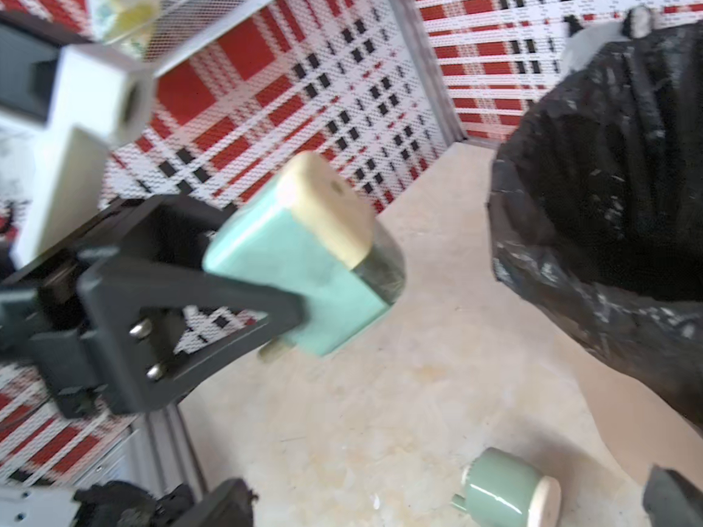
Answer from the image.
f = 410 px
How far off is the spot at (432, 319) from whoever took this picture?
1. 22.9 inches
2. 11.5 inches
1
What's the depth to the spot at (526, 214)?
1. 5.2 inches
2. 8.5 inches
2
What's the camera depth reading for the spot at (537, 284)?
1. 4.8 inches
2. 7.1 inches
2
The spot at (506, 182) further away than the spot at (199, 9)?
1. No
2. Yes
1
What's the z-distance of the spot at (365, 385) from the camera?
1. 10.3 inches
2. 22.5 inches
2
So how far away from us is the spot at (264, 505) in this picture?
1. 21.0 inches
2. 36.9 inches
1
